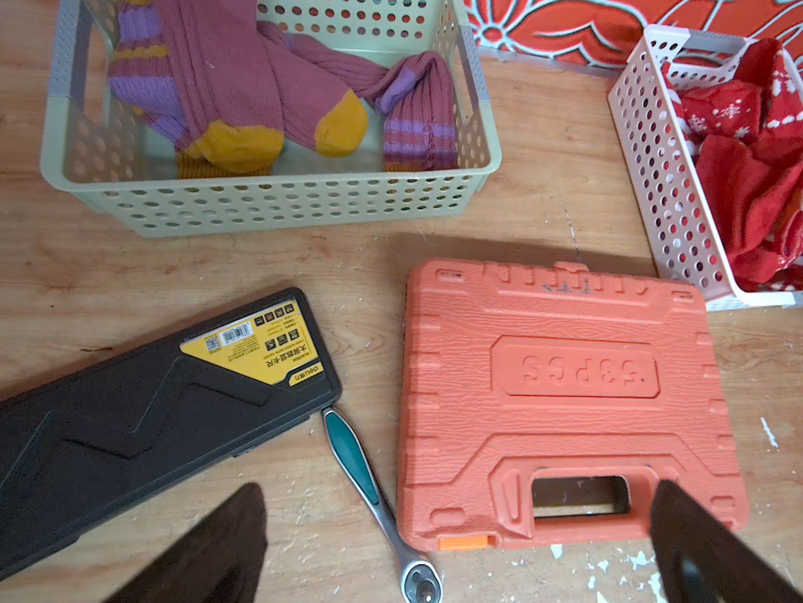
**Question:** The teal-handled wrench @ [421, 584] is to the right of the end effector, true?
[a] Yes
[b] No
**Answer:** b

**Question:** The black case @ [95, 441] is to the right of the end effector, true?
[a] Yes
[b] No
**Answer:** b

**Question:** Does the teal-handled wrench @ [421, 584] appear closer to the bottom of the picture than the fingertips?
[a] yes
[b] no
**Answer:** a

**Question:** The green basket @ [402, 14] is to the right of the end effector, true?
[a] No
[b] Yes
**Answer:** a

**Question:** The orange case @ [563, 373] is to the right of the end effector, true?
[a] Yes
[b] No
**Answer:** a

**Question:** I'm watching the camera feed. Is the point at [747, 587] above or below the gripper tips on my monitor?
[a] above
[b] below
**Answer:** b

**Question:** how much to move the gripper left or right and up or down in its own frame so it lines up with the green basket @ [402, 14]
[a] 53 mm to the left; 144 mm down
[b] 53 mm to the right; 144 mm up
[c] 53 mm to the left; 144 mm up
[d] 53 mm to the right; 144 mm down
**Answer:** c

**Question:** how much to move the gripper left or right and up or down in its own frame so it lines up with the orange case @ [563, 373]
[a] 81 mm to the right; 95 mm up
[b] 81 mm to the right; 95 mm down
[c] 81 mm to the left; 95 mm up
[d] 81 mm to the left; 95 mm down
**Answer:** b

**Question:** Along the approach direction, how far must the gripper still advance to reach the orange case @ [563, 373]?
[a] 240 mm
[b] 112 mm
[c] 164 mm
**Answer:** c

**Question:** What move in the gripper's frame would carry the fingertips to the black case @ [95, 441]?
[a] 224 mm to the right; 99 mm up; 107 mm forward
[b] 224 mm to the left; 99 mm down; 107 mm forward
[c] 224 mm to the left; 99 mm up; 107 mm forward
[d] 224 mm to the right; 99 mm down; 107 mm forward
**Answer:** b

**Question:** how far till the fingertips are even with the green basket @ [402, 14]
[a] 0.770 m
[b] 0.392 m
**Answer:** b

